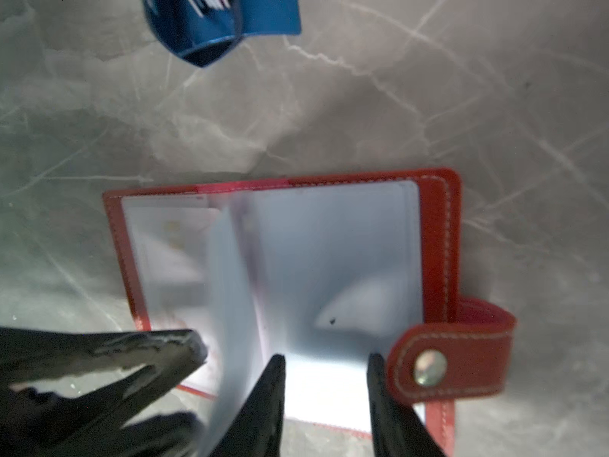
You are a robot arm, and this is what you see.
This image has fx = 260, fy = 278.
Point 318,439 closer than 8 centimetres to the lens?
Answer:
no
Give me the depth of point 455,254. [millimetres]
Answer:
~85 millimetres
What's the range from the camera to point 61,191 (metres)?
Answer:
~0.156 metres
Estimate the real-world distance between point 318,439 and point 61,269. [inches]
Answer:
~7.3 inches
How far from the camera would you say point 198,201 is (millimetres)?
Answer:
~120 millimetres
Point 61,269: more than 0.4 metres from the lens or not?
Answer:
no
